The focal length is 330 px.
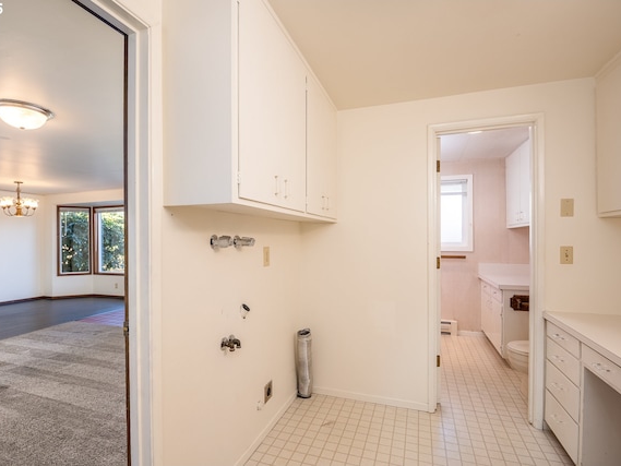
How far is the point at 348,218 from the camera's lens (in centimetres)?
264

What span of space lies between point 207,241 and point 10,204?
20.3 feet

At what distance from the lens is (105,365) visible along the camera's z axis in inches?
128

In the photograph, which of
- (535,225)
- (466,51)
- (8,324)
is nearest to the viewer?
(466,51)

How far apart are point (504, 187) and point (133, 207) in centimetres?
446

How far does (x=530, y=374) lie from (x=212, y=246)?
90.5 inches

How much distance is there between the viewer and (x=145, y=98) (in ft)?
3.95

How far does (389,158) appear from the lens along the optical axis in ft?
8.35

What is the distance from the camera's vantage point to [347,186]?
2.65 metres

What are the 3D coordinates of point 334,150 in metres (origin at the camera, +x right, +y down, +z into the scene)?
(0.19, -0.66, 2.59)

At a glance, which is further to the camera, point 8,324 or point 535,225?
point 8,324

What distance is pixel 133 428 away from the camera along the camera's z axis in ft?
4.03

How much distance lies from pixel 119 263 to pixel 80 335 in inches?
135

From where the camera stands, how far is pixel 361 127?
261 cm

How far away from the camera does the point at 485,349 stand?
150 inches

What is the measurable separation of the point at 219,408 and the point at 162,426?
421 millimetres

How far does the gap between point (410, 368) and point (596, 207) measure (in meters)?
1.64

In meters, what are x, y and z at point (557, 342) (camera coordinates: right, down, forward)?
(1.51, 0.67, 2.04)

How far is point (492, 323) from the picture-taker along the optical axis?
3.77m

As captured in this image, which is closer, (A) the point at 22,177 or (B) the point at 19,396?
(B) the point at 19,396

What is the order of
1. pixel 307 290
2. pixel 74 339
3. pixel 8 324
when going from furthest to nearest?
pixel 8 324
pixel 74 339
pixel 307 290

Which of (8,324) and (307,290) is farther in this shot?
(8,324)

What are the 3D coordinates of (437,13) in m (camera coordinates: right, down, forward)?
(0.57, -1.00, 1.50)
